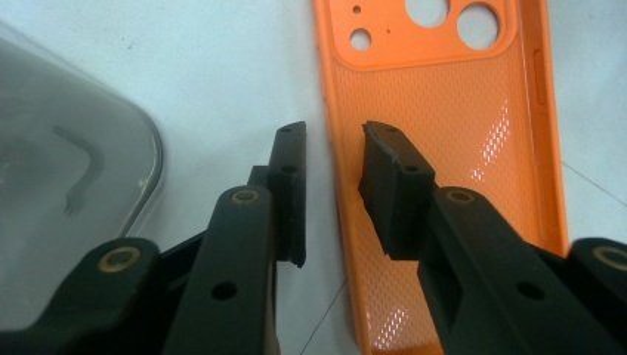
What's the camera's distance to the case at pixel column 444, row 111? Report lengths in cm.
11.3
How far away does the spot at pixel column 42, row 178 sit from the point where this was shot? Report lengths in cm.
10.3
Report the depth value at the spot at pixel column 547, row 243. Report lengths in cm.
11.0
